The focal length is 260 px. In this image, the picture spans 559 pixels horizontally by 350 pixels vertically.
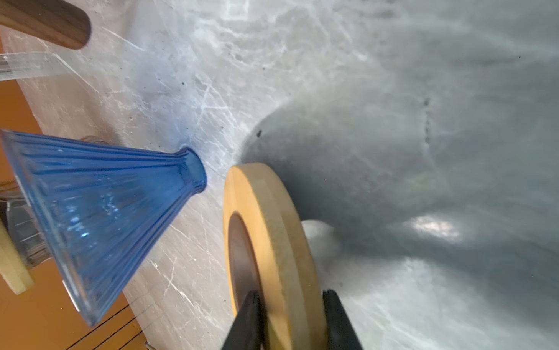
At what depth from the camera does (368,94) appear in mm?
82

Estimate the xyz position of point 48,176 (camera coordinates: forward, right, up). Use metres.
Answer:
(0.113, -0.094, 0.000)

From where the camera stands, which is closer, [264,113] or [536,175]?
[536,175]

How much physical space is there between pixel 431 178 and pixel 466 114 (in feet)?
0.068

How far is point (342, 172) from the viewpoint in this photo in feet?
0.331

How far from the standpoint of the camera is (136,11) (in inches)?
6.35

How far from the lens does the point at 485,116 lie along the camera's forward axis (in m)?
0.063

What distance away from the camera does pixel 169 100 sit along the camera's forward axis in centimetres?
17.4

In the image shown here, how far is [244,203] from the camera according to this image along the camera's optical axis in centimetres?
9.8

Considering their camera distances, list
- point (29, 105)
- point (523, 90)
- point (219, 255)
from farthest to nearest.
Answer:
point (29, 105) → point (219, 255) → point (523, 90)

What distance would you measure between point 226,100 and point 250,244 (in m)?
0.072

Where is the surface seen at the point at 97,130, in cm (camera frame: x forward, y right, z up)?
(31.5, -21.0, 4.9)

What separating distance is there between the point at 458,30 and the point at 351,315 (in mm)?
120

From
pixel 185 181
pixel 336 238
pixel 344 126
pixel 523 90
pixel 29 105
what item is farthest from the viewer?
pixel 29 105

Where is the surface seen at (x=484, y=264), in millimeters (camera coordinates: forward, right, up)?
(77, 63, -26)

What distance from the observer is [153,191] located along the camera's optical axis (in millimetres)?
148

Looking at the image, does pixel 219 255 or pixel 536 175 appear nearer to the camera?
pixel 536 175

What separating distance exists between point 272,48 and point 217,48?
0.036 m

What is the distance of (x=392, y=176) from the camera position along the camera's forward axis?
0.087 metres

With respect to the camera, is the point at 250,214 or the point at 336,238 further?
the point at 336,238

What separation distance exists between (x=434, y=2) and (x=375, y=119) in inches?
1.33

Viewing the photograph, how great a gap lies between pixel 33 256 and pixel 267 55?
250 mm

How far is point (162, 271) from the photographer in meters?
0.340
